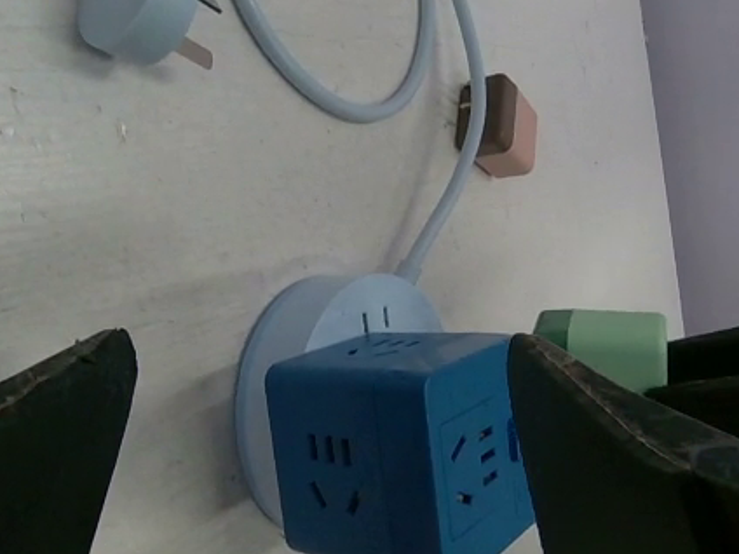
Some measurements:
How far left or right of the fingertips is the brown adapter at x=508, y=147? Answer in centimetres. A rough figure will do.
right: 9 centimetres
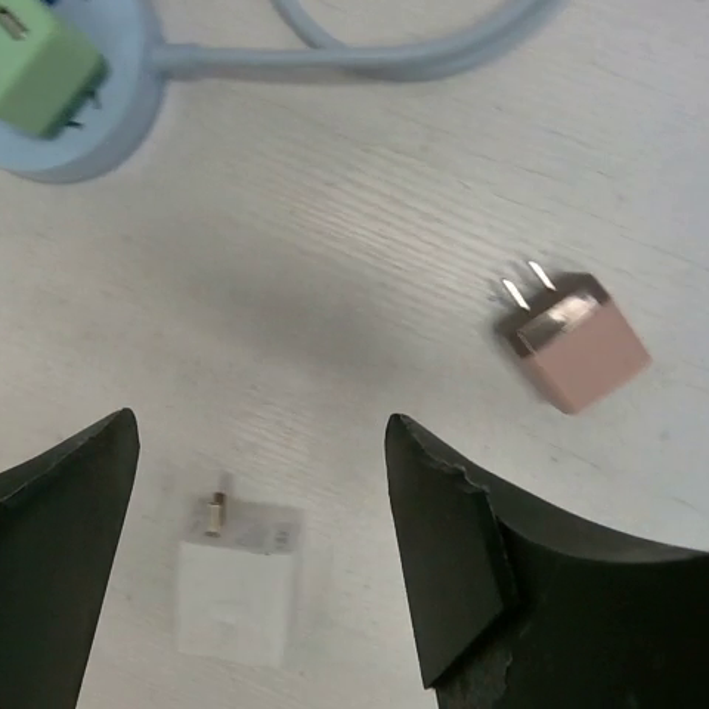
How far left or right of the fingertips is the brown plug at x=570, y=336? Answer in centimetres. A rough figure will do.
right: 12 centimetres
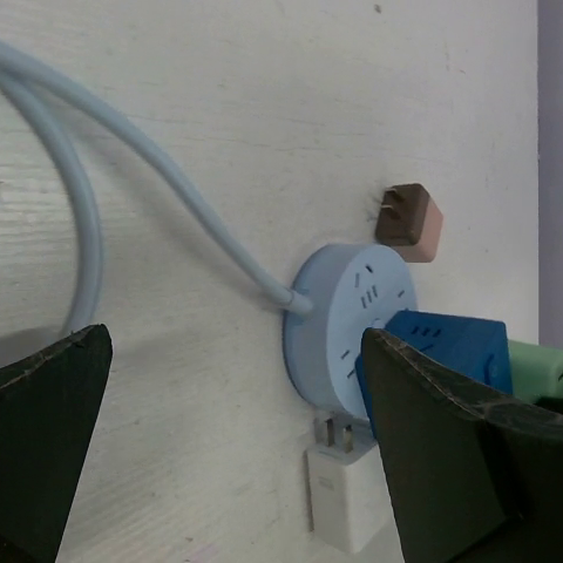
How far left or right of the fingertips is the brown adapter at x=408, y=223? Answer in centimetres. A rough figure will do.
right: 11 centimetres
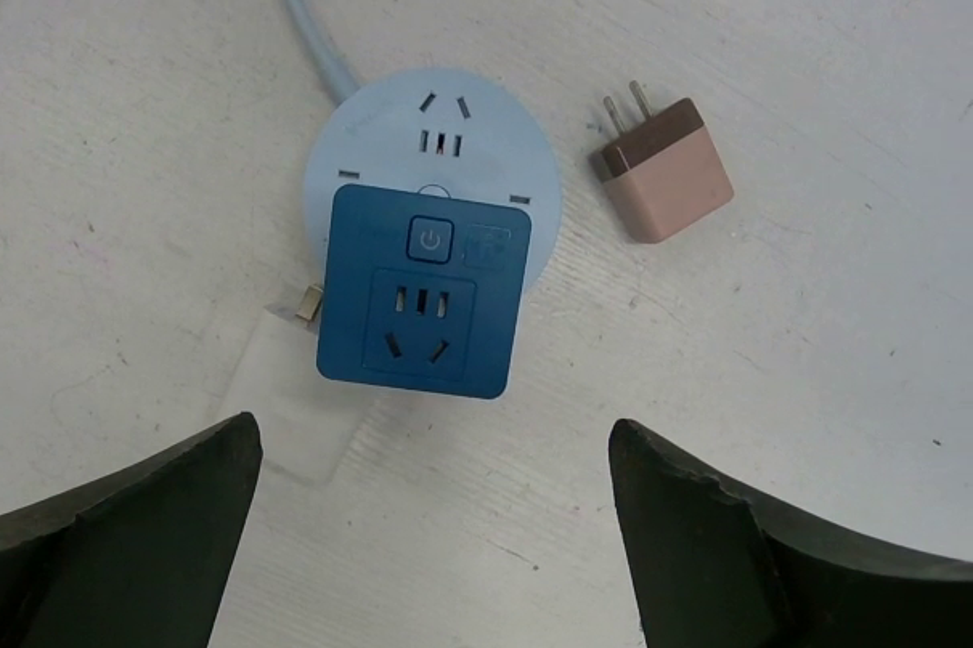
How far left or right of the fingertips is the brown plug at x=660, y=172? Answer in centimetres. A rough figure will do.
right: 8 centimetres
